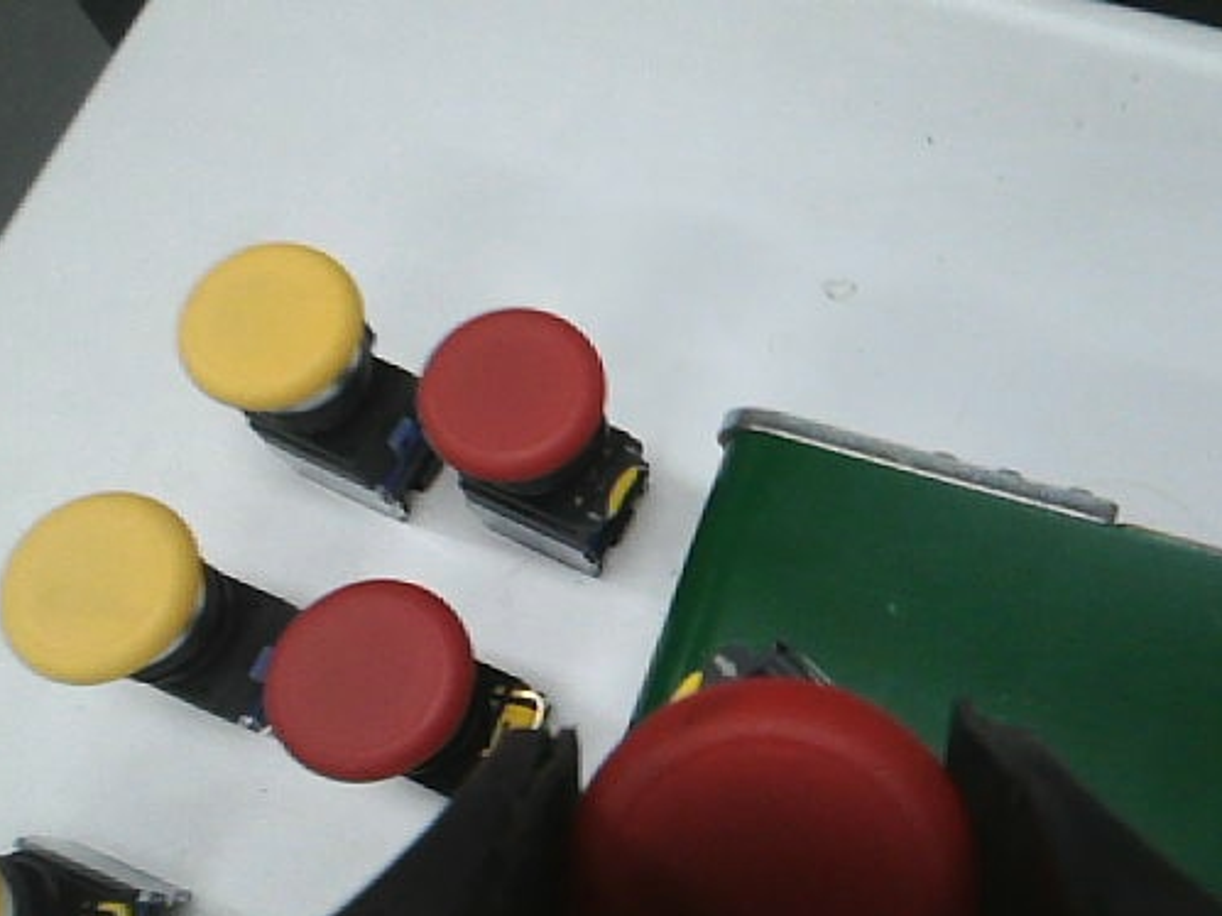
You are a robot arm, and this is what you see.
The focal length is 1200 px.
Prompt: From this view, does the yellow button at x=275, y=317 appear wider than 4 inches?
[A] No
[B] Yes
Response: [A] No

Prompt: Should the yellow button at x=275, y=317 go left or right if it is to be horizontally centred in this photo?
[A] left
[B] right
Response: [B] right

Prompt: Is the red button at x=373, y=667 wider than 0.7 inches across?
[A] No
[B] Yes
Response: [B] Yes

Prompt: If the yellow button at x=275, y=317 were slid to the red button at x=373, y=667, which way would it move in the image, down or up?
[A] up
[B] down
Response: [B] down

